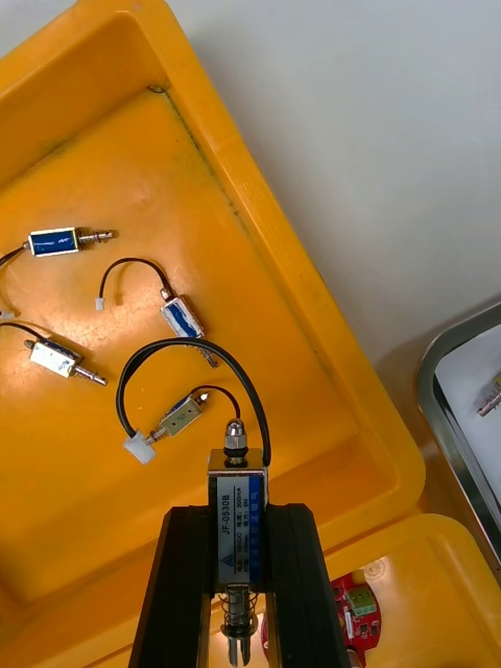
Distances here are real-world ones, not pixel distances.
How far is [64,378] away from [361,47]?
29.2 cm

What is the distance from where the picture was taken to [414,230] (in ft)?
0.870

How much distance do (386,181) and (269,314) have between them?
114 mm

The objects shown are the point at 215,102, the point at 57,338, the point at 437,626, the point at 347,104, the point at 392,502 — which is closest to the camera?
the point at 215,102

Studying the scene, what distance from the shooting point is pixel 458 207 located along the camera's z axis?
26.1 centimetres

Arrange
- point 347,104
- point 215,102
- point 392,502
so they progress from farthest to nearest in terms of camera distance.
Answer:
point 347,104 > point 392,502 > point 215,102

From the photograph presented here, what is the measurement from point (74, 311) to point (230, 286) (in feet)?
0.356

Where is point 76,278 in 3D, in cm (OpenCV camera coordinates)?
(-11.1, -3.1, 27.8)

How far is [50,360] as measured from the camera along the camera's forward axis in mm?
273

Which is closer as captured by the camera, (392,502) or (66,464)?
(392,502)

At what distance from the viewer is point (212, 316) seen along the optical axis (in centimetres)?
27.8

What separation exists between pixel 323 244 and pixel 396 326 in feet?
0.241

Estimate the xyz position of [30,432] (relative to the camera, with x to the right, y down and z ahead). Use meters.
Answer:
(-0.153, 0.080, 0.298)

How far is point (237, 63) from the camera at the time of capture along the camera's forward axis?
0.838ft

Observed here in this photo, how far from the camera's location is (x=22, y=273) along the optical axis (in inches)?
10.99

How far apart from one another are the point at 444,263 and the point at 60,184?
0.258 meters

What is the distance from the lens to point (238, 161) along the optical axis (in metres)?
0.200

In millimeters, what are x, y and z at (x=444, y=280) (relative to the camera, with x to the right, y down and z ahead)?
(134, -29, 269)

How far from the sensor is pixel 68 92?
0.219 meters

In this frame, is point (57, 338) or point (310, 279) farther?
point (57, 338)

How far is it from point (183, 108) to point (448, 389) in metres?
0.239

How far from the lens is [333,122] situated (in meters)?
0.258
